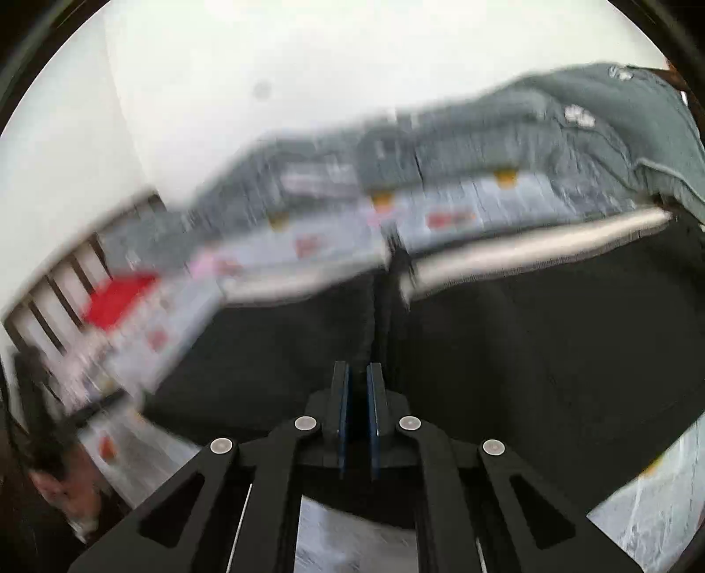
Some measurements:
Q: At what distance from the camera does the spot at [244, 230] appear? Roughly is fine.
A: Roughly 664 mm
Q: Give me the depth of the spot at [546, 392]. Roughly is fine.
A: Roughly 137 mm
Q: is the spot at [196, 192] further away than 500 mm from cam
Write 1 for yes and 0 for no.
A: 1
